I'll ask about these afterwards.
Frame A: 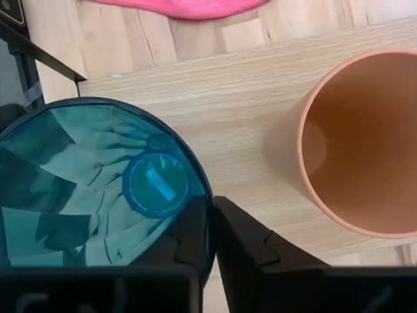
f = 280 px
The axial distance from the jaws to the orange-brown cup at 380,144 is 8.0 cm.
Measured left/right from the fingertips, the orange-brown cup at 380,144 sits 11.6 cm right.
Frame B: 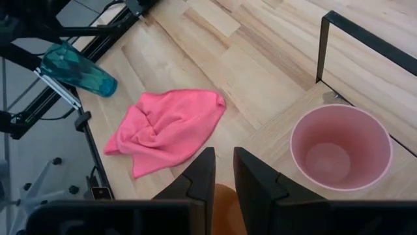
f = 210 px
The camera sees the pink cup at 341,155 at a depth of 28.1 cm.
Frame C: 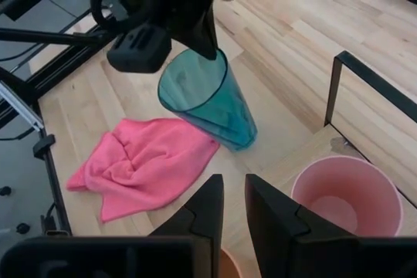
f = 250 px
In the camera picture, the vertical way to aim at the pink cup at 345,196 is down.
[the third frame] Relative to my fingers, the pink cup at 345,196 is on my right.
